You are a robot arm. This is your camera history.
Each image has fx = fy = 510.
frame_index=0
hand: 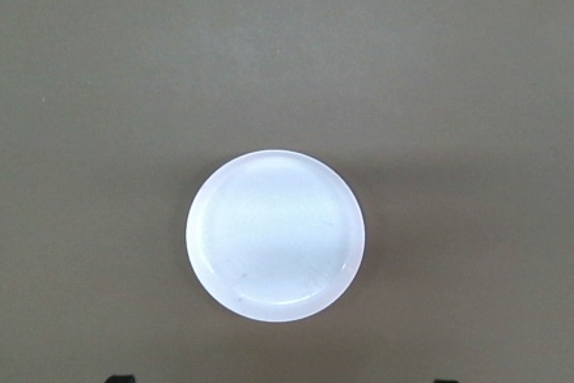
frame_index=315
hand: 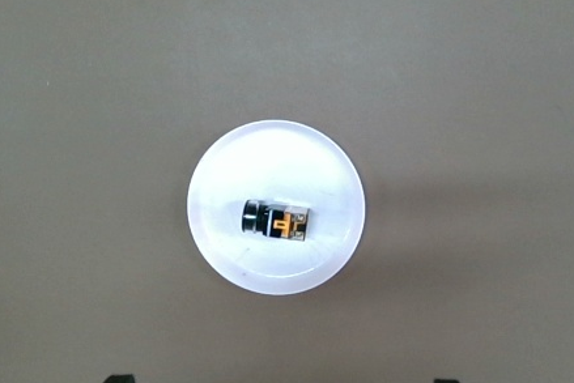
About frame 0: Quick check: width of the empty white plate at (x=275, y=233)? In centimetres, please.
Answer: 18.7
